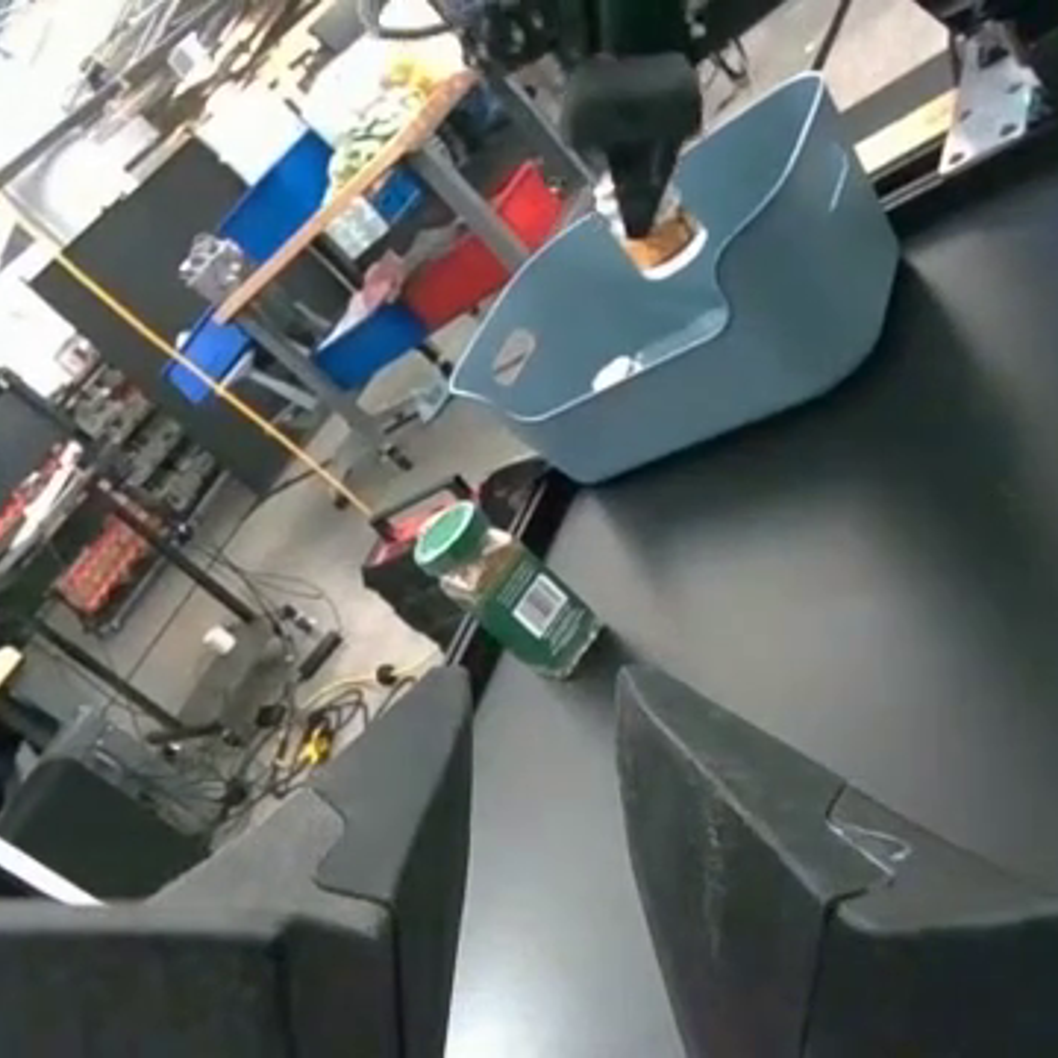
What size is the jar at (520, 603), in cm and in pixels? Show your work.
True size ≈ 11.6 cm
Edge pixels: (430, 518), (580, 659)
Size in the image = sqrt((580 - 430)^2 + (659 - 518)^2) = 206 px
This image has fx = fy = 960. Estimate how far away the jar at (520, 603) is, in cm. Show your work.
Depth = focal length * true size / size in the image = 960 * 11.6 / 206 = 54.1 cm
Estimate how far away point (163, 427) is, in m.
5.166
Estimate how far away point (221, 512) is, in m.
5.289
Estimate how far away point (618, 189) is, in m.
0.467
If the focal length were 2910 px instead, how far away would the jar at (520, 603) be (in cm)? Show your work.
Depth = focal length * true size / size in the image = 2910 * 11.6 / 206 = 163.9 cm
